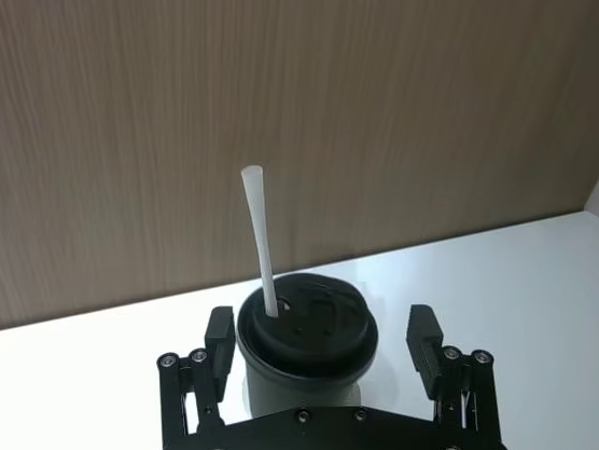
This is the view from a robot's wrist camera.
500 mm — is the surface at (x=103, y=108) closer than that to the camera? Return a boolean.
True
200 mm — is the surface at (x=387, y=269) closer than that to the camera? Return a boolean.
False
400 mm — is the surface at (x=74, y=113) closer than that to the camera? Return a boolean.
True
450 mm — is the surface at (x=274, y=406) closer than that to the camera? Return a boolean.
True
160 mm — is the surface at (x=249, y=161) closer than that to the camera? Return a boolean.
False
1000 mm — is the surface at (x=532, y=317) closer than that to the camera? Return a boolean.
True
